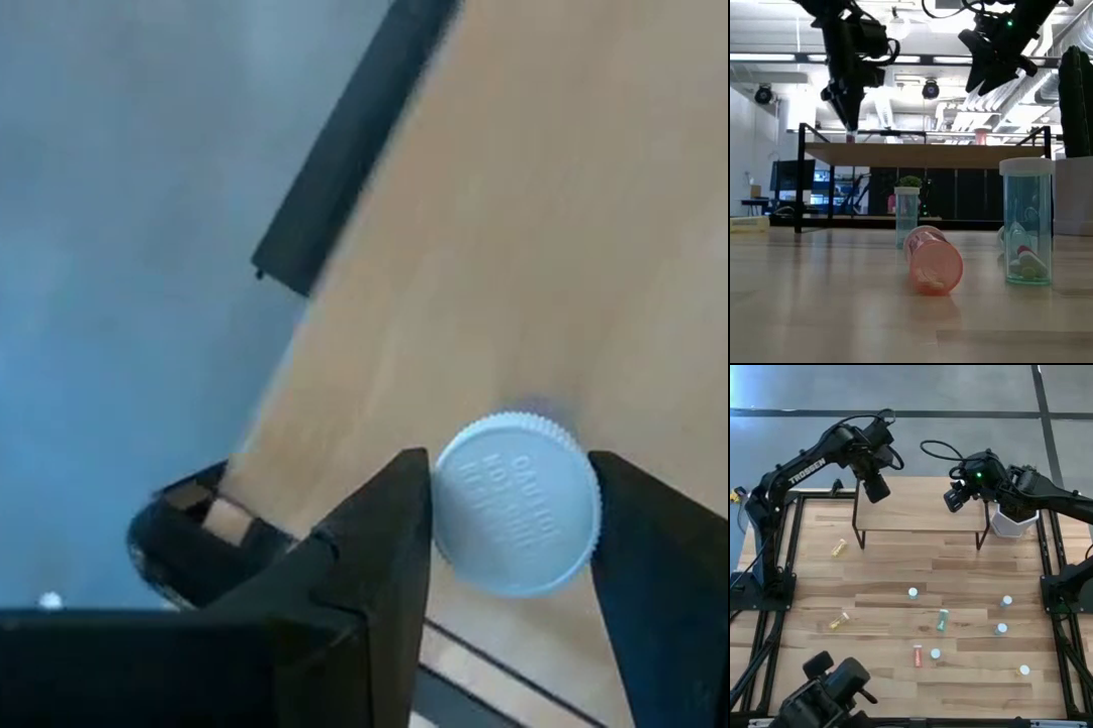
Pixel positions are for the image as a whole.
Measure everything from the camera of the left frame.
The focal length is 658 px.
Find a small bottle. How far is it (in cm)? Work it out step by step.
Pixel: (514, 502)
Edges: (516, 411), (516, 597)
Apparent span = 597 - 411 = 186 px
Real span ~ 2.7 cm
Distance from the camera = focal length * real span / apparent span = 658 * 2.7 / 186 = 9.6 cm
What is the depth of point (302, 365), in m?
0.172
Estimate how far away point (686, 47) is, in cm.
14.9
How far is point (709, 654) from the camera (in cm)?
6.6
